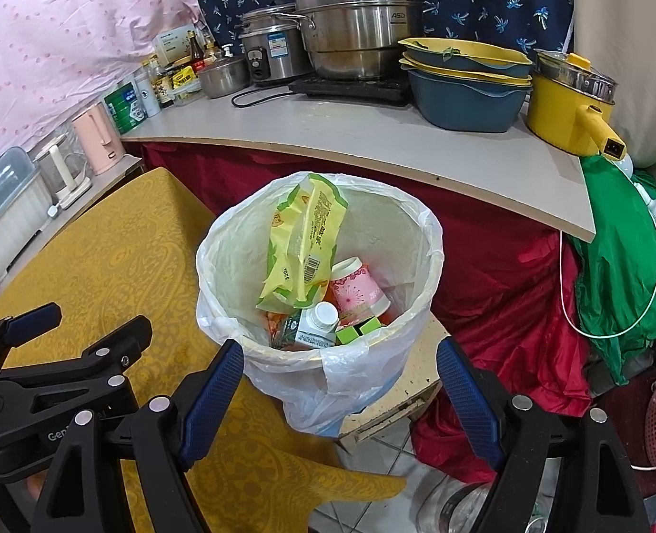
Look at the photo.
> Please tell me the depth of the white plastic bag at <415, 242> as seen from the camera. [centimetres] A rough figure will do.
32
> The white cap at <326, 313> — depth? [centimetres] A rough figure will do.
31
> how far away is the pink paper cup at <358, 292> from the camera in this shot
[centimetres] A rough figure will do.
40
> how far away is the yellow-green snack bag at <307, 237> from the camera in this shot
[centimetres] A rough figure will do.
30
> What's the camera depth reading for the yellow patterned cloth at <100, 256>? [centimetres] A rough figure will do.
38
> If you measured from the camera, would the spot at pixel <388, 153> or the spot at pixel <289, 114> be closer?
spot at pixel <388, 153>
> Let me know the depth of the spot at pixel <375, 512>. [centimetres] A rough figure will do.
65
